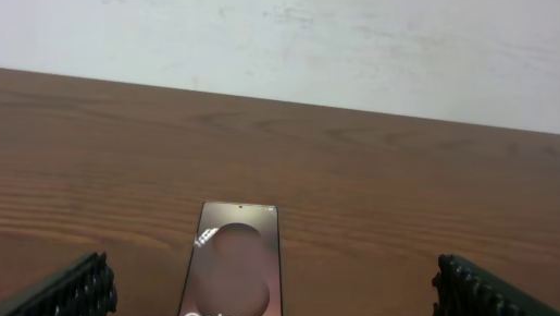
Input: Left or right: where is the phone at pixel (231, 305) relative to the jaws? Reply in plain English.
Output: To center on the phone, the arm must translate left.
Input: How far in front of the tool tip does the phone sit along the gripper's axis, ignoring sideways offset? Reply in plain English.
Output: The axial distance from the jaws to the phone is 12.0 cm.
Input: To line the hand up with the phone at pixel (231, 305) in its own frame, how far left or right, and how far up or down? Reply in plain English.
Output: To line the gripper up with the phone at pixel (231, 305) in its own frame, it should move 3.9 cm left and 15.6 cm down.
